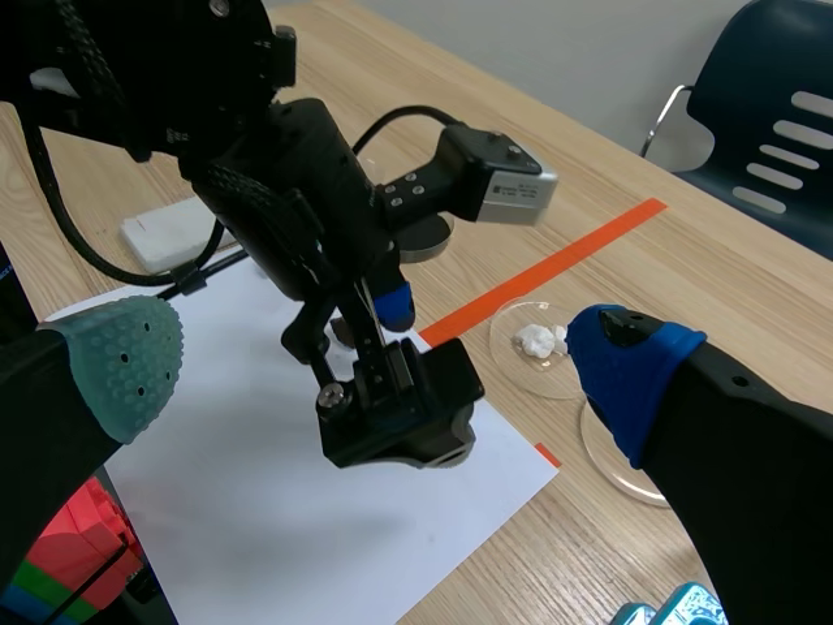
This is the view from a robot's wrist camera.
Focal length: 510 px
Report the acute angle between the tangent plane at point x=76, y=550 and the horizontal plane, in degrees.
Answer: 71
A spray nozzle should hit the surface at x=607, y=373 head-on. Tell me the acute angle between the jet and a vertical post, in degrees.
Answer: 88
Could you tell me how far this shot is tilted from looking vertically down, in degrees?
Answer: 42
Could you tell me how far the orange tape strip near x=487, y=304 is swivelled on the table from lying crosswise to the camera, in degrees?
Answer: 39
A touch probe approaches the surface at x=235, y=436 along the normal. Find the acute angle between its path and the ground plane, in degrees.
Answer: 90
